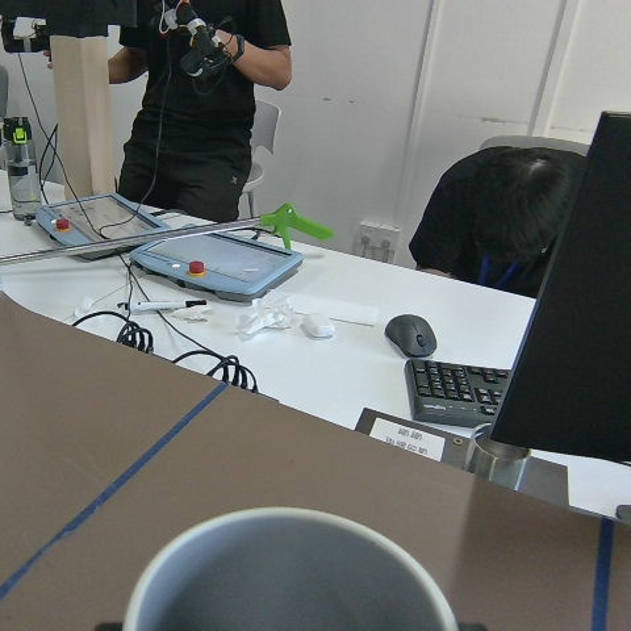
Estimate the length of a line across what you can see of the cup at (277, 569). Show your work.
Physical size ≈ 6.6 cm
Opposite edges: (146, 569), (422, 569)
Apparent size = 422 - 146 = 276 px
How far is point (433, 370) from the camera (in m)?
0.91
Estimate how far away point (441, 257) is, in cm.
152.8
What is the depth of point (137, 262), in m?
1.22
